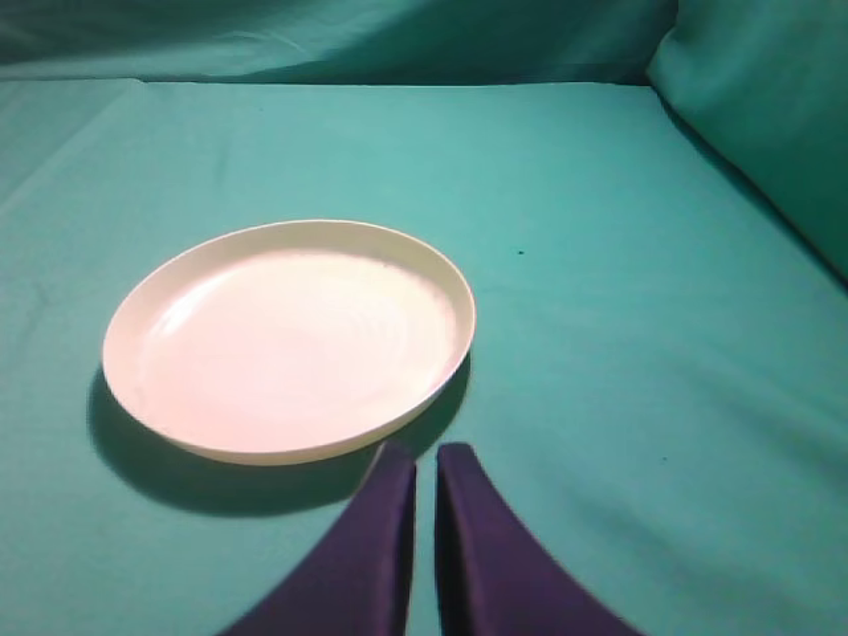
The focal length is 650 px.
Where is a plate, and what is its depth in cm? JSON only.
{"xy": [285, 339], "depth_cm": 34.9}
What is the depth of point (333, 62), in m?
0.678
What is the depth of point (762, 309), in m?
0.373
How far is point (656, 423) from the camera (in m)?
0.305
